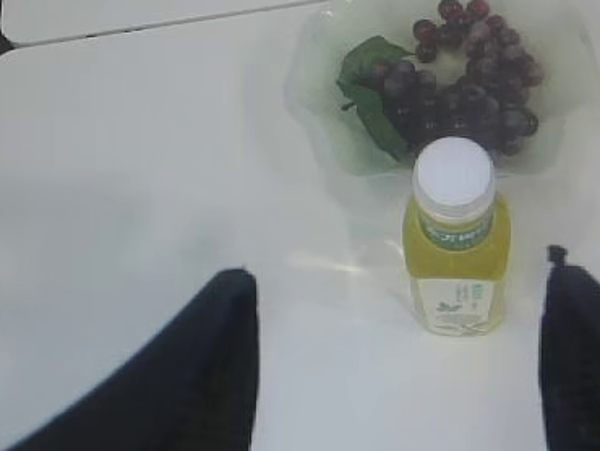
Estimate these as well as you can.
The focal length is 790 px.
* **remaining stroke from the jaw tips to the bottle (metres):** 0.25
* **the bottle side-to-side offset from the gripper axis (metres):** 0.03 right
